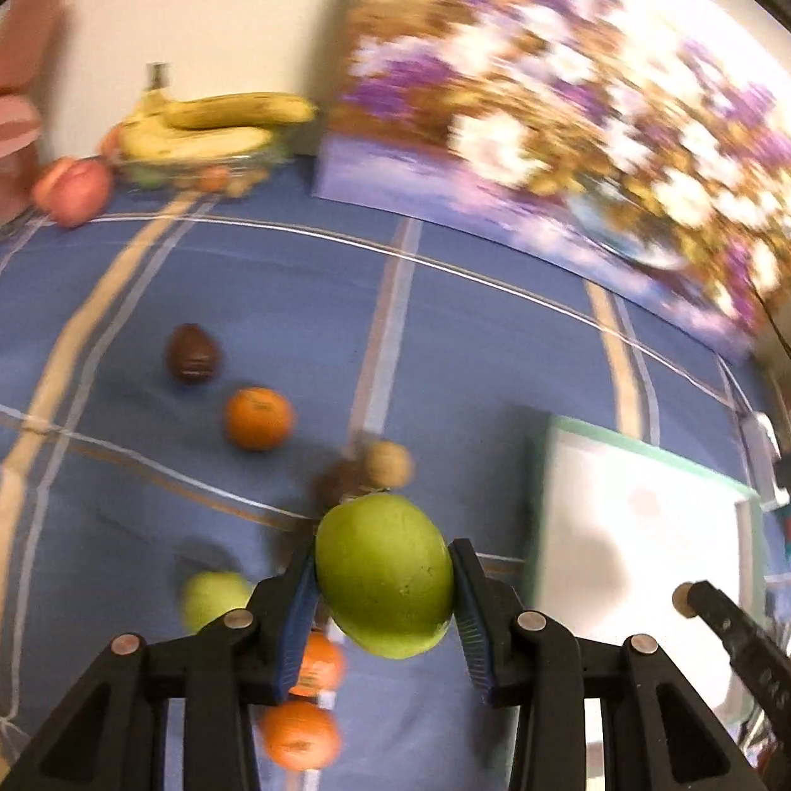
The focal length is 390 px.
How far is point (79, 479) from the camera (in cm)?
18.6
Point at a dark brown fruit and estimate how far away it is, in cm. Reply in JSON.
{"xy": [192, 354], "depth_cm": 20.7}
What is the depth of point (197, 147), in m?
0.251
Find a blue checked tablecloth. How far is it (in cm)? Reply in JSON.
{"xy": [437, 303], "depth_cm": 28.1}
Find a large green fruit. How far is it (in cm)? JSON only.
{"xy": [383, 578], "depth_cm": 8.9}
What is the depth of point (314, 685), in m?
0.151
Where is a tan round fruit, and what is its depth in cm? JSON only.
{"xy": [388, 464], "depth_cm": 20.7}
